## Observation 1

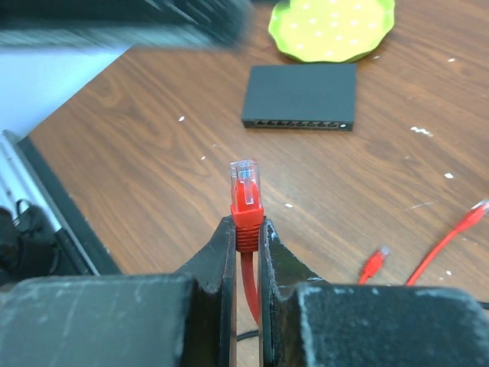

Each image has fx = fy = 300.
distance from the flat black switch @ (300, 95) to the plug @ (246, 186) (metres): 0.34
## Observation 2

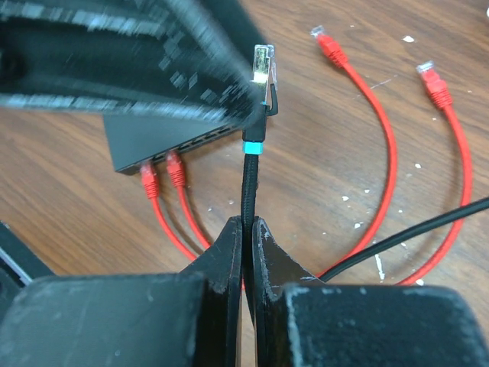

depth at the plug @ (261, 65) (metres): 0.12
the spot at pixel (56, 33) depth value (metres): 0.08
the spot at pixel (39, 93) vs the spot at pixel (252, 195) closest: spot at pixel (39, 93)
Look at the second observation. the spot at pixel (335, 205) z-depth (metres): 0.27
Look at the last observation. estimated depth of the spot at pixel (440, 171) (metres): 0.25
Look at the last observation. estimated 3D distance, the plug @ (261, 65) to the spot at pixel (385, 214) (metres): 0.19
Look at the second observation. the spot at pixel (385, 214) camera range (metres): 0.26
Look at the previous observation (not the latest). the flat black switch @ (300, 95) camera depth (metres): 0.43
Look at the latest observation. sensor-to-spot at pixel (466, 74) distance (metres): 0.26
